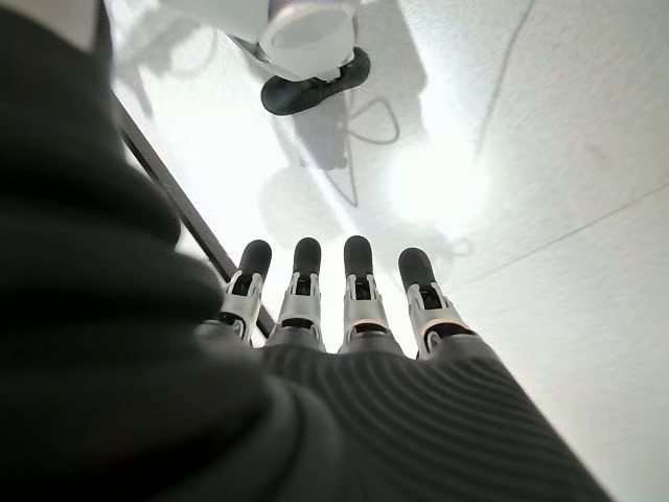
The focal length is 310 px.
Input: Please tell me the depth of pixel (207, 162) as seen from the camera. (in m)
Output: About 0.595 m
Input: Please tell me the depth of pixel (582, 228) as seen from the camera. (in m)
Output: About 0.494 m
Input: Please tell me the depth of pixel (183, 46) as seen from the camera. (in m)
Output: About 0.553 m
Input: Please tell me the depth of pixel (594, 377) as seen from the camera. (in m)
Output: About 0.539 m
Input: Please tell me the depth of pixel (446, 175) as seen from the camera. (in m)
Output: About 0.517 m
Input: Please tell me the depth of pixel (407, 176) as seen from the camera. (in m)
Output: About 0.528 m
